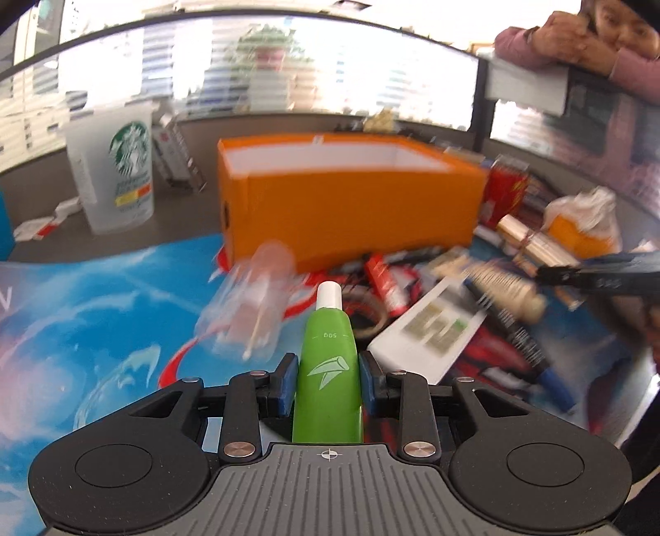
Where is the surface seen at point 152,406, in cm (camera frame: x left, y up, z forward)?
(5.2, -3.6, 7.4)

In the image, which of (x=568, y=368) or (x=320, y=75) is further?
(x=320, y=75)

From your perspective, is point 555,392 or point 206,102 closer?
point 555,392

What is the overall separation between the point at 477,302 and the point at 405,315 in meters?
0.067

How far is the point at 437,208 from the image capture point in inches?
12.06

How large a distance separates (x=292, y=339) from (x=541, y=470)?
0.196 m

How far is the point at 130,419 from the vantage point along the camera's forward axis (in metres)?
0.061

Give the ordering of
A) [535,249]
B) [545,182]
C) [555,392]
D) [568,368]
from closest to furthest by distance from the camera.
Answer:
[555,392] → [568,368] → [535,249] → [545,182]

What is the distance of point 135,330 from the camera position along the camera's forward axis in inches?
8.45

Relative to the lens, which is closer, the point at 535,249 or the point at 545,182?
the point at 535,249

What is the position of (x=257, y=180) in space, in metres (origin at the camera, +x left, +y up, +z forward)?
(0.057, 0.081, 0.225)

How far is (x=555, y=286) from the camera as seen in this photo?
238mm

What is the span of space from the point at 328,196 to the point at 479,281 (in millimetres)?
158

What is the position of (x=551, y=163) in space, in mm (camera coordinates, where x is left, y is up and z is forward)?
(-483, 265, 510)

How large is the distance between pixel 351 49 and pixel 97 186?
0.520 m

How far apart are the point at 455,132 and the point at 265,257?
2.223ft

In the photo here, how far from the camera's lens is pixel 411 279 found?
30.1 centimetres

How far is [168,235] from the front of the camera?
355 mm

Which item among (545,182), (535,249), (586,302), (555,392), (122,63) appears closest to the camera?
(555,392)

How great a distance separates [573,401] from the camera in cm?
16.4

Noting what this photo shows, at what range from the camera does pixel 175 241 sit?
13.41 inches

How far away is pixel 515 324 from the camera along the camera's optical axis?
21.2 cm

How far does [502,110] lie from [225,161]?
704mm
